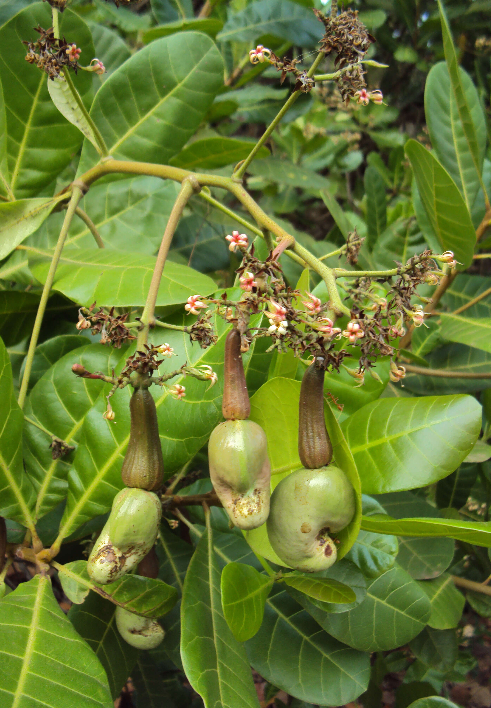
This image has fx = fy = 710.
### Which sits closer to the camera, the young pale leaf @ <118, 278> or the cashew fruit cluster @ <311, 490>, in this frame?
Going with the cashew fruit cluster.

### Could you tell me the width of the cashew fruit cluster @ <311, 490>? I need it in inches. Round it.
Looks like 1 inch.

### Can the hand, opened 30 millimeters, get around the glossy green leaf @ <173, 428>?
Nope

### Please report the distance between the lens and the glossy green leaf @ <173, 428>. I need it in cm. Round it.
It's roughly 26 centimeters from the lens.

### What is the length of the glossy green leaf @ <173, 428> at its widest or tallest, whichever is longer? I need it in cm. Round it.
I make the glossy green leaf @ <173, 428> about 10 centimeters.

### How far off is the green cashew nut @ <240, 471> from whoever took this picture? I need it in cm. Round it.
That's 21 centimeters.

